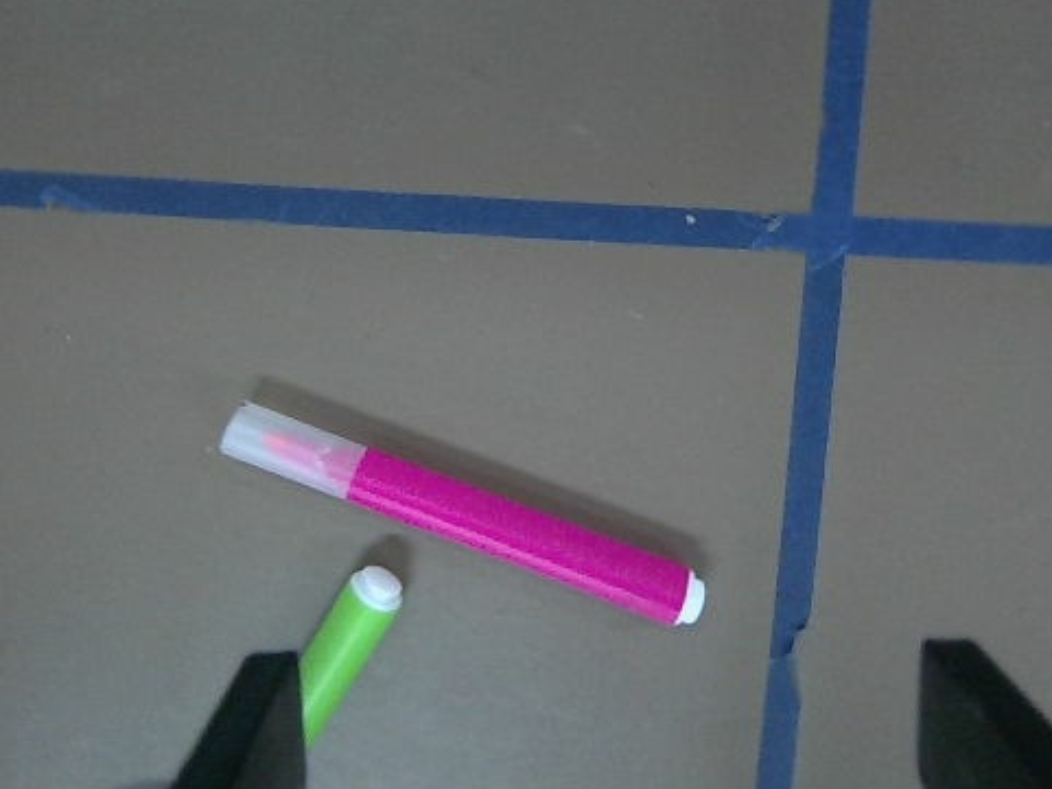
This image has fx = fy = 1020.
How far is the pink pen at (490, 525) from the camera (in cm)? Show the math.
Physical size ≈ 12.9 cm
Opposite edges: (228, 427), (704, 605)
Apparent size = √((704 − 228)² + (605 − 427)²) = 508 px
Depth = focal length × physical size ÷ apparent size = 1020 × 12.9 ÷ 508 = 25.9 cm
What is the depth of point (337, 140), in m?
0.258
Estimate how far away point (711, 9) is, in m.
0.247
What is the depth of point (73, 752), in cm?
28.8
